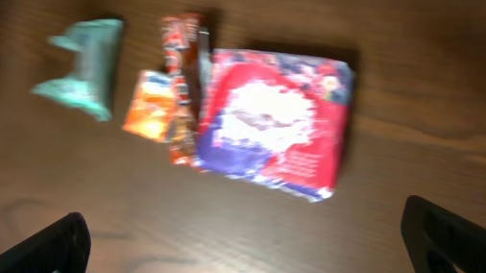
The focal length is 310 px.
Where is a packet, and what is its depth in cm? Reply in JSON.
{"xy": [273, 121], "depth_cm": 27.3}
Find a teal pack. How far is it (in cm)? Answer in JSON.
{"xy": [81, 89], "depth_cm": 36.2}
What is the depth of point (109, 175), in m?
0.388
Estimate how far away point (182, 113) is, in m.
0.328
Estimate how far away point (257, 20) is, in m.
0.350
